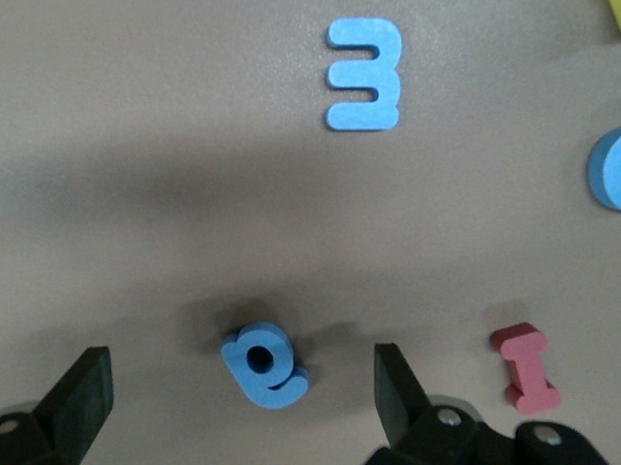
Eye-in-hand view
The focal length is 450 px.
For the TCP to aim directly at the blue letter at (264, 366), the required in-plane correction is 0.8 cm to the right and 0.6 cm down.
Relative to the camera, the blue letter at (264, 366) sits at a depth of 16.6 cm.
